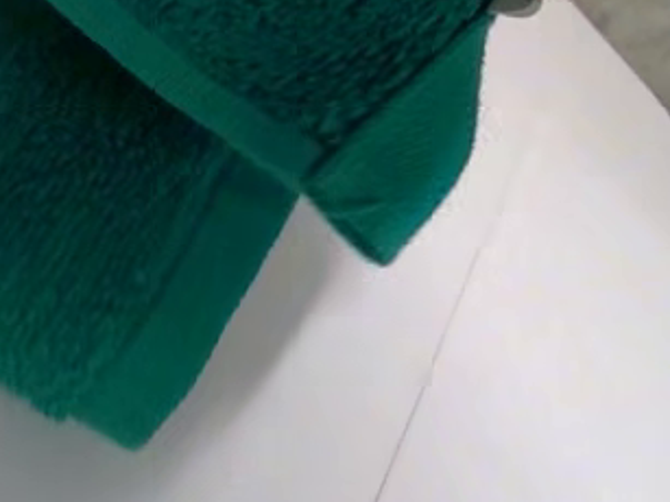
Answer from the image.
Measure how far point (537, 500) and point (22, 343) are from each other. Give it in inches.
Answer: Roughly 7.1in in a straight line.
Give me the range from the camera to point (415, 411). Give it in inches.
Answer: Around 10.4in.
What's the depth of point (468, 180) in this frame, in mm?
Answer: I'd estimate 357mm.
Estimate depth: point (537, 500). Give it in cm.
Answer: Close to 28.5cm.
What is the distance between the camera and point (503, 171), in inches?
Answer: It's about 15.1in away.
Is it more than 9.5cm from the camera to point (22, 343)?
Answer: yes
